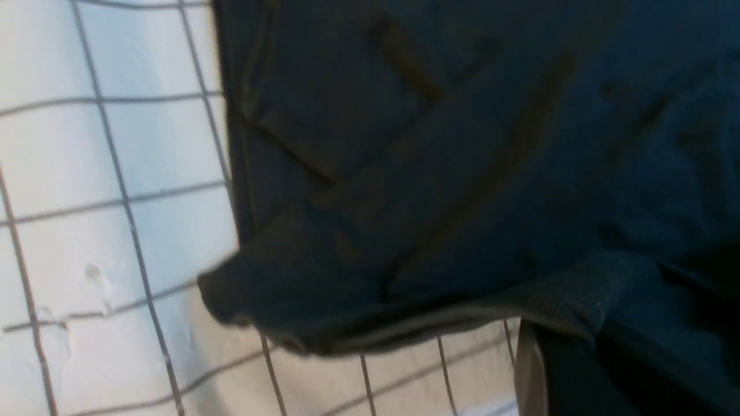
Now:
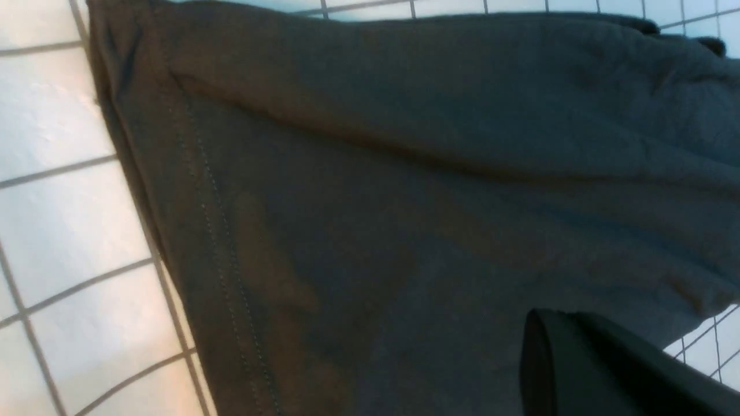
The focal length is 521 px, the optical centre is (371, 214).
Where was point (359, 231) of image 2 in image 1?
out of view
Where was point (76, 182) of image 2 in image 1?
out of view
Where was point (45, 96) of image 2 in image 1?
out of view
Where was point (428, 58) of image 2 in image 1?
out of view
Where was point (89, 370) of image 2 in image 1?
out of view
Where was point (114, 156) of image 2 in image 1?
out of view
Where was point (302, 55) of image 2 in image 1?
out of view
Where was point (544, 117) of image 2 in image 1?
out of view
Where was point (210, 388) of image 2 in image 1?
out of view
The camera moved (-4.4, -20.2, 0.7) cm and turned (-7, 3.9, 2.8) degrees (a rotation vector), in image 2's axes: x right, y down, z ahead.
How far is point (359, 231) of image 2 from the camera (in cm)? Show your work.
Same point in image 1: out of view, so can't triangulate
Depth by eye ≈ 22.9 cm
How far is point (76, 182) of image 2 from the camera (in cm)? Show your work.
Same point in image 1: out of view, so can't triangulate
Depth by eye ≈ 17.1 cm
